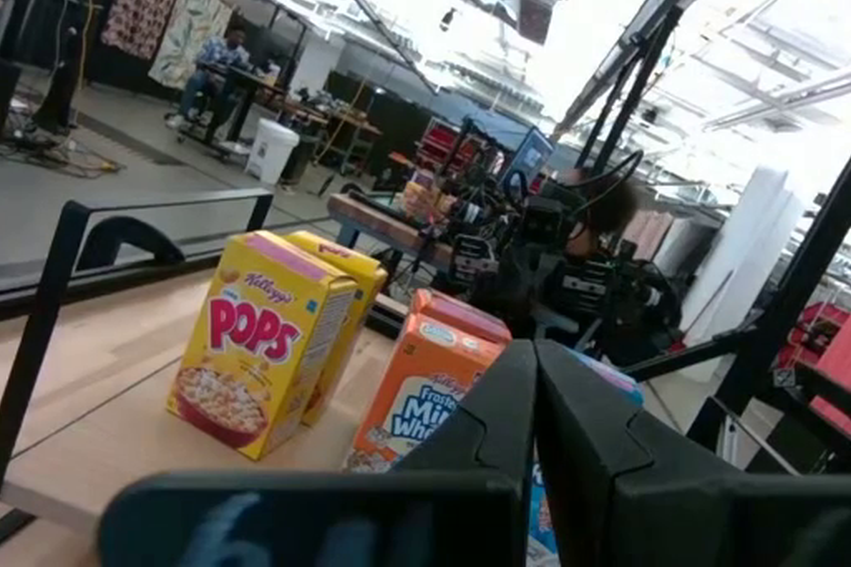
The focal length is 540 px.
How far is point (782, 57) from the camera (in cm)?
407.1
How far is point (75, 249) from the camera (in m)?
0.230
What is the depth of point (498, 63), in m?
4.945
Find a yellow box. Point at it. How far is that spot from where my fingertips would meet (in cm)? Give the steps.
Where the fingertips would meet: pixel (538, 367), depth: about 11.0 cm
Yellow box: pixel (281, 294), depth: about 32.1 cm
Ahead = object depth - fingertip depth = 32.1 - 11.0 = 21.1 cm
Right of the fingertips: about -13.5 cm
Down from the fingertips: about -0.7 cm
Total distance = sqrt(ahead^2 + right^2 + down^2) = sqrt(21.1^2 + (-13.5)^2 + (-0.7)^2) = 25.1 cm
